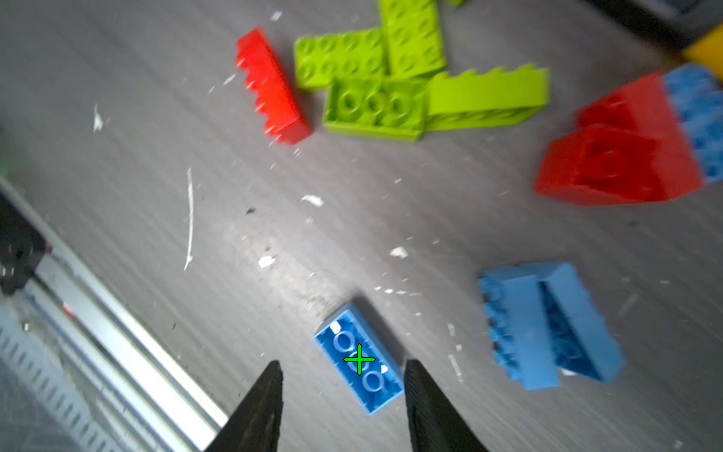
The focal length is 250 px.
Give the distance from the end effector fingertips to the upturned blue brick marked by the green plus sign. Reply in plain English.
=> The upturned blue brick marked by the green plus sign is 90 mm away.
